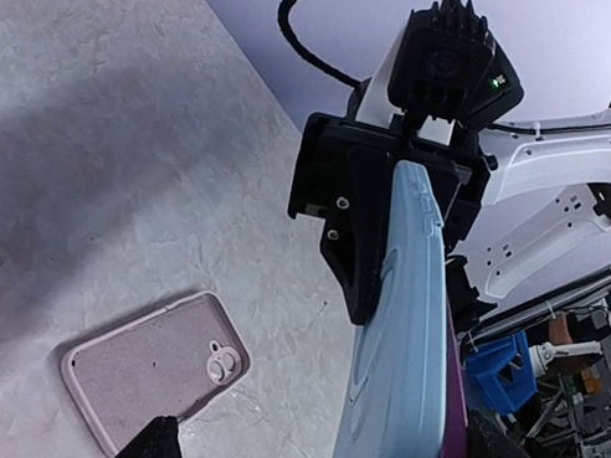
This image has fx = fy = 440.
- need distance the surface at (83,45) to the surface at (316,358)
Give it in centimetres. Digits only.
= 37.9
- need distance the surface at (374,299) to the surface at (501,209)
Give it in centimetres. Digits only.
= 64.7
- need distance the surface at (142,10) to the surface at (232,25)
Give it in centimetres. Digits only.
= 25.4
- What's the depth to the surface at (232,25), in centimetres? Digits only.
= 67.3
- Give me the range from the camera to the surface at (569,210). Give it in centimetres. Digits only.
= 47.1
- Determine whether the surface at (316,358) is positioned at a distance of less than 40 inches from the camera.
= yes
